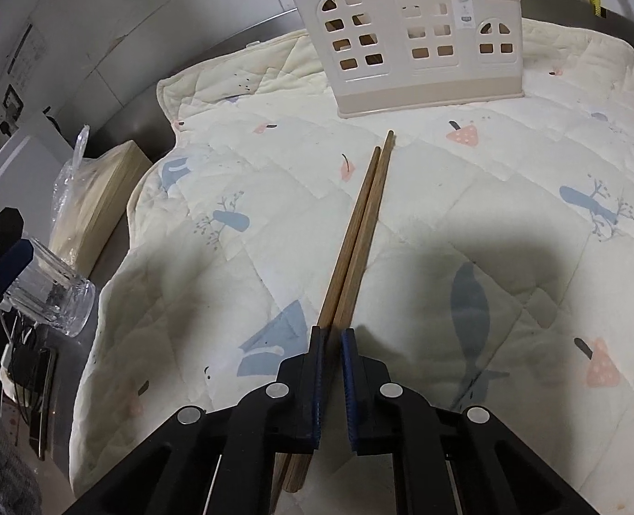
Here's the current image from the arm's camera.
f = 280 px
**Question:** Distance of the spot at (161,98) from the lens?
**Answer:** Around 31.7 cm.

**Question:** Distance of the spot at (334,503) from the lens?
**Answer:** Around 8.4 cm.

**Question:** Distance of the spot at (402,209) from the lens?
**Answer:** Around 15.8 cm.

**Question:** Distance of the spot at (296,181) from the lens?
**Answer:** Around 20.9 cm.

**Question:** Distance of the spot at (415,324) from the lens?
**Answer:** Around 11.8 cm.

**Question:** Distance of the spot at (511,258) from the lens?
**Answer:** Around 11.7 cm.

